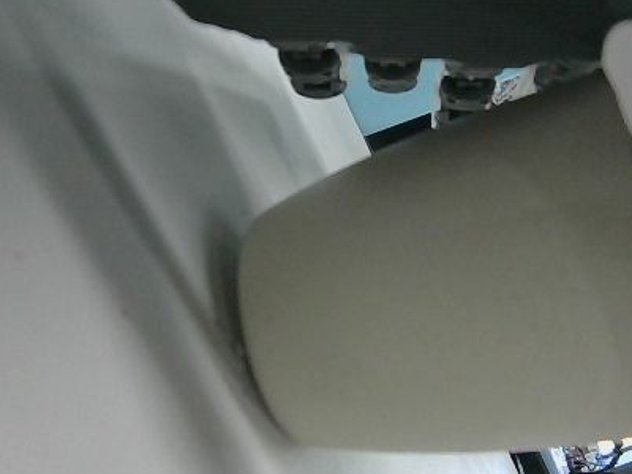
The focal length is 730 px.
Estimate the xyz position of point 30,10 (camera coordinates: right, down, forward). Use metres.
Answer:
(-0.048, -0.038, 0.129)

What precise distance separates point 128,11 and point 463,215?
0.329ft

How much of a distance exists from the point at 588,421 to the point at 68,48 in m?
0.11

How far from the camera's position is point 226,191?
182mm

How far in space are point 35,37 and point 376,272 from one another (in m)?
0.07

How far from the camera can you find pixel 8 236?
10.0 centimetres

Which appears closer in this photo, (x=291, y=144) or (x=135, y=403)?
(x=135, y=403)

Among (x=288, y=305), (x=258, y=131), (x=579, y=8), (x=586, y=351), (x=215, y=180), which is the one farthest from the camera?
(x=258, y=131)

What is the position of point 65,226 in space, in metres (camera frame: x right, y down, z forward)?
(-0.037, -0.002, 0.112)

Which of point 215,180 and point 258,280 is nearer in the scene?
point 258,280

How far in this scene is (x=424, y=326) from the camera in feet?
0.37

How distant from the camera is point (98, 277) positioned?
11.5 cm

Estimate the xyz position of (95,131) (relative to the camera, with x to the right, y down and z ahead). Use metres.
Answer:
(-0.038, -0.018, 0.133)

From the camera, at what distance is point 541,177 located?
0.10m

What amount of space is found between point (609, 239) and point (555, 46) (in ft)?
0.09

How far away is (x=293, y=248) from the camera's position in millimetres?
131

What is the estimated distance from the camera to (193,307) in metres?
0.14

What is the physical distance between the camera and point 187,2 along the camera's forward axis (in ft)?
0.30

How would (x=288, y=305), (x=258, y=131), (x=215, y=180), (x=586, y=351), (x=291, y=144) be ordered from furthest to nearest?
(x=291, y=144) > (x=258, y=131) > (x=215, y=180) > (x=288, y=305) > (x=586, y=351)

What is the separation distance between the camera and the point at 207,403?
130 millimetres

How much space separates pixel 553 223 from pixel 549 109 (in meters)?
0.02

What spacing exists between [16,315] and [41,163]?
0.03m

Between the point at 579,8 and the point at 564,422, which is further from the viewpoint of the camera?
the point at 564,422
